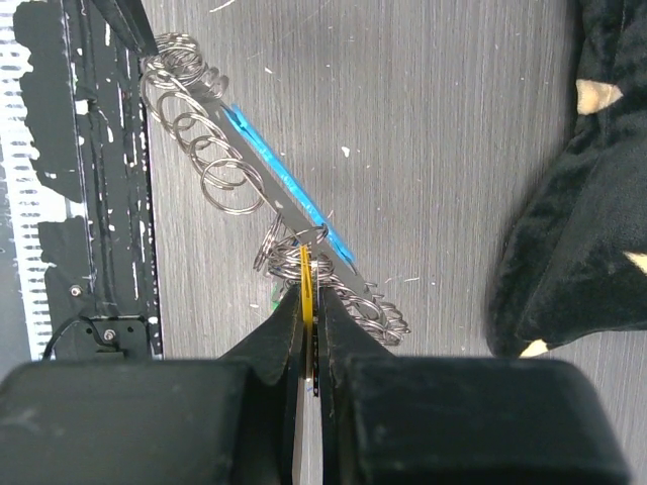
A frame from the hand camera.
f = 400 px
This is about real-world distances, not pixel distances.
- the spot at pixel [67, 279] to the spot at pixel [224, 210] dist: 0.171m.
- distance from camera to the spot at pixel [109, 199]: 0.383m.
- the spot at pixel [116, 299] distance from viewpoint: 0.401m.
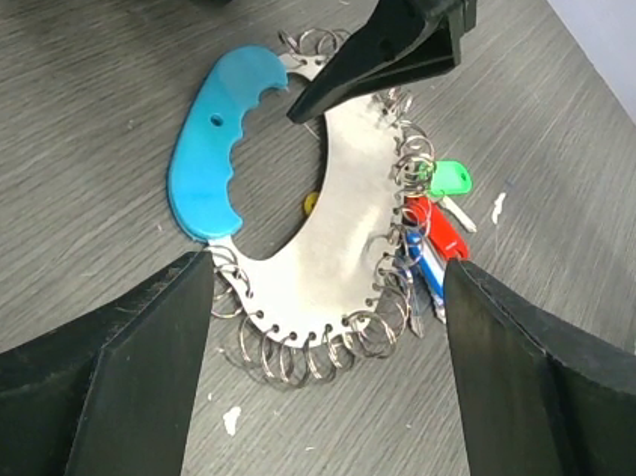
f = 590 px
- the spot at pixel [88, 357] to the spot at pixel [163, 26] dist: 0.236m.
- distance from camera to the spot at pixel [327, 466]: 0.254m.
- the spot at pixel [495, 193] distance from viewpoint: 0.394m.
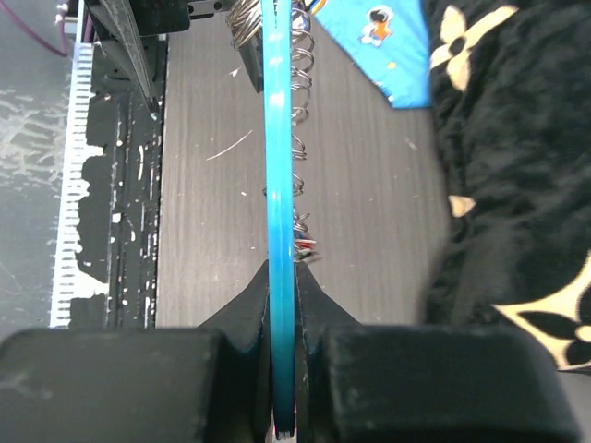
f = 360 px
- the spot at pixel [327, 53] to the spot at pixel [161, 175] dist: 0.322m.
- distance from camera to the spot at pixel [157, 189]: 0.506m.
- the spot at pixel [152, 113] distance from viewpoint: 0.523m.
